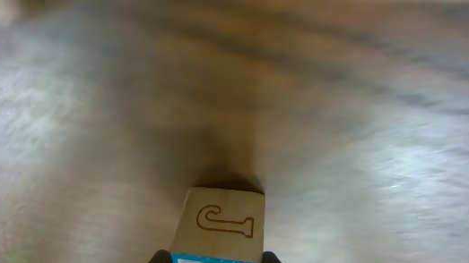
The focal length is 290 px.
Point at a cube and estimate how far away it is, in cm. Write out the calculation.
Location: (215, 250)
Endpoints: (173, 241), (262, 250)
Size in pixels = √((262 − 173)² + (250 − 241)²) = 89 px
Physical size ≈ 2.9 cm
Distance = focal length × physical size / size in pixels = 290 × 2.9 / 89 = 9.4 cm
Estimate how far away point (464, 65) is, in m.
0.072
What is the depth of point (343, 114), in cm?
8.5
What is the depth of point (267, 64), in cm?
7.9
